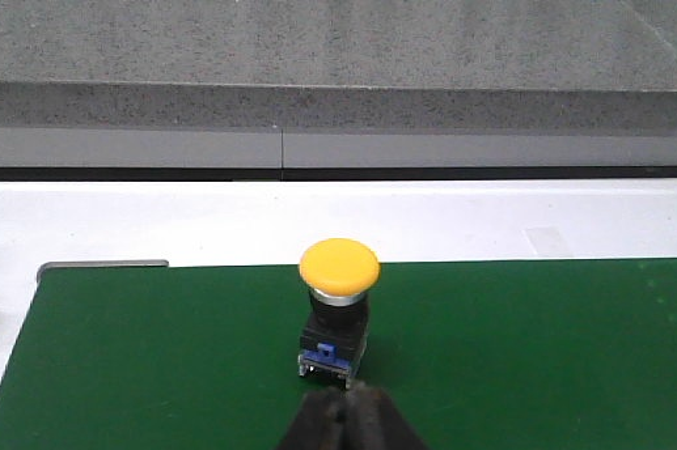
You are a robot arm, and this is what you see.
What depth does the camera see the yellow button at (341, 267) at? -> It's roughly 30.6 cm from the lens.
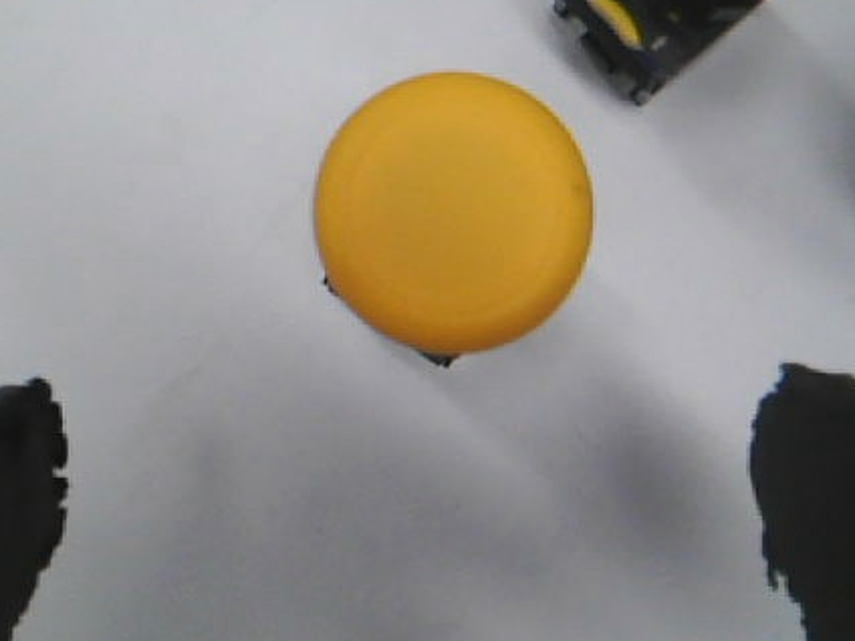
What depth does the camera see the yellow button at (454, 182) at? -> It's roughly 13.2 cm from the lens.
